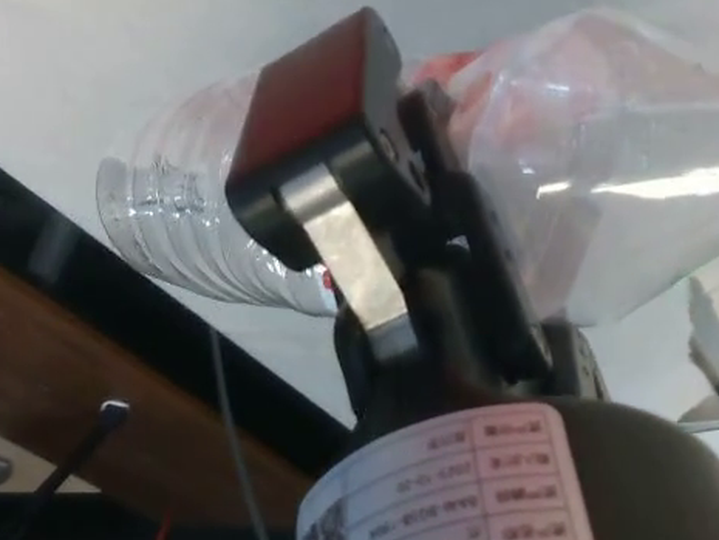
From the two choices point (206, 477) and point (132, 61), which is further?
point (206, 477)

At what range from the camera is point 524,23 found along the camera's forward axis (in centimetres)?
42.7

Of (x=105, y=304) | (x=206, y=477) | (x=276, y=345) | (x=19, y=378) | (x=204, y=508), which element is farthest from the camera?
(x=204, y=508)

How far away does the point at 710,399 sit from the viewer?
688 millimetres

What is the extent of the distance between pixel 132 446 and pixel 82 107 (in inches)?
27.56

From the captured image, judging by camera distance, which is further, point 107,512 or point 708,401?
point 107,512

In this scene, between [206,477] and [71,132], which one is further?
[206,477]

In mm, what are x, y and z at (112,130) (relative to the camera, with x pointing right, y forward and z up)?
(-147, 553, 82)

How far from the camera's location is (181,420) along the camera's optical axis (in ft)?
3.421

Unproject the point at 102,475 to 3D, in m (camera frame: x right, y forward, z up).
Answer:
(-0.352, 1.280, -0.282)

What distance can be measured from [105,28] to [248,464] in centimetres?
74.2

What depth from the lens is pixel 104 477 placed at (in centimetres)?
128.5

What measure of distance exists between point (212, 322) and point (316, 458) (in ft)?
1.337

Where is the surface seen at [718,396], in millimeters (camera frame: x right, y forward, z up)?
(255, 685, -90)

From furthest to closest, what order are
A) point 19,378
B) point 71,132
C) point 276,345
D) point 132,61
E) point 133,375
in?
1. point 19,378
2. point 133,375
3. point 276,345
4. point 71,132
5. point 132,61

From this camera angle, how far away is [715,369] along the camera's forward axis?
0.658 m

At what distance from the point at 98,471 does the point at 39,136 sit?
2.625ft

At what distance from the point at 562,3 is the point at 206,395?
0.698 meters

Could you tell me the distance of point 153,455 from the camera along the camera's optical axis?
45.93 inches

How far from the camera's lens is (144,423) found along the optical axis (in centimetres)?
107.6

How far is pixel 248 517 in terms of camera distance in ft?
4.301

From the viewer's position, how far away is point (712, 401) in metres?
0.689

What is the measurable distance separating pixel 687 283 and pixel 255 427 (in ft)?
1.978
